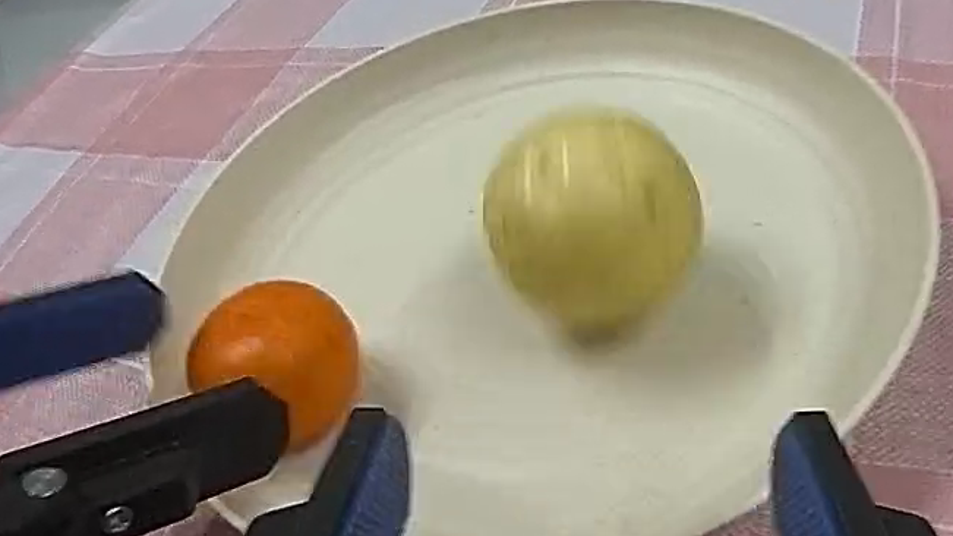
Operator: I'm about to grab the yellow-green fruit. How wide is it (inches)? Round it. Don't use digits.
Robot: two inches
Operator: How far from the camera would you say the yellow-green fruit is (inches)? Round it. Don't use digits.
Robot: seven inches
